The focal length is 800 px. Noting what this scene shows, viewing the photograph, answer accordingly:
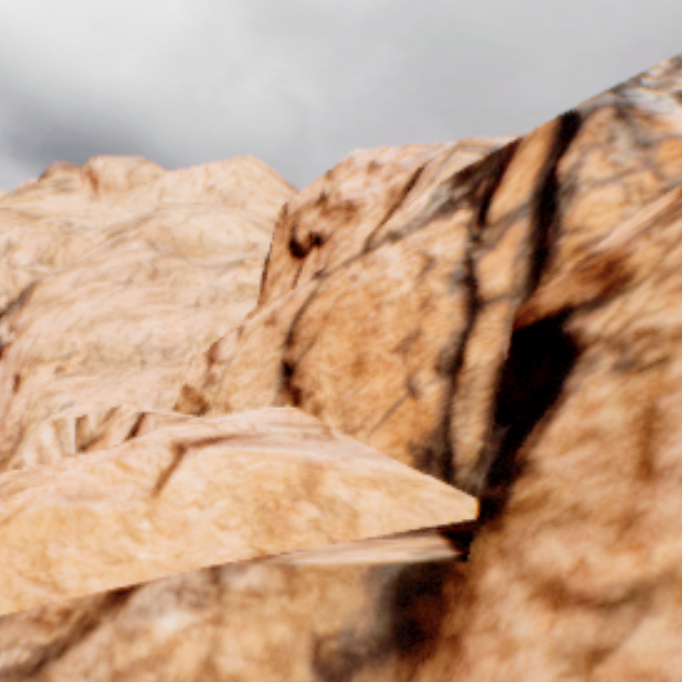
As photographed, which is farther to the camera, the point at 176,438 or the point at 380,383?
the point at 380,383

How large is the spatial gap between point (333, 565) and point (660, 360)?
2036 millimetres

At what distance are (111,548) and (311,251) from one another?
1168cm

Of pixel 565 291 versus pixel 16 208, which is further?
pixel 16 208

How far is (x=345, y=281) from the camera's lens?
1573cm

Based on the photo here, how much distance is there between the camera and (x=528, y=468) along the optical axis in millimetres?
4666

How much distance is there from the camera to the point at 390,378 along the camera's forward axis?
1325cm

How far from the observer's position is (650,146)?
12.0 m

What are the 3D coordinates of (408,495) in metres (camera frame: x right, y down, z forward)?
(0.88, 2.15, 10.99)

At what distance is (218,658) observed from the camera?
4.52 metres

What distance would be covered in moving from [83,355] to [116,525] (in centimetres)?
958

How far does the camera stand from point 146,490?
11.4m

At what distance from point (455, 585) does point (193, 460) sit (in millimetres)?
8022

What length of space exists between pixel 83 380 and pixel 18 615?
551 inches

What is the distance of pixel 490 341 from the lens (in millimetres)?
12202

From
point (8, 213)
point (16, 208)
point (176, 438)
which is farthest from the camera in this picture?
point (16, 208)

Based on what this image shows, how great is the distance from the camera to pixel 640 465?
3953mm

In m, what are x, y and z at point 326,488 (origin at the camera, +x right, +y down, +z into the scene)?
(-0.23, 2.10, 11.19)

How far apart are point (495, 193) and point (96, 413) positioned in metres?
8.94

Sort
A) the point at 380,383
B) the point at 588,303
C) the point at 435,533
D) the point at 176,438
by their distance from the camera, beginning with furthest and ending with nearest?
the point at 380,383, the point at 176,438, the point at 435,533, the point at 588,303

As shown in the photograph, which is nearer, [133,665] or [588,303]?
[133,665]

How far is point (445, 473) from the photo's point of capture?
37.6 feet

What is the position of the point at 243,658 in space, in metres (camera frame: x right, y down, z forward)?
(-0.57, 1.87, 4.47)
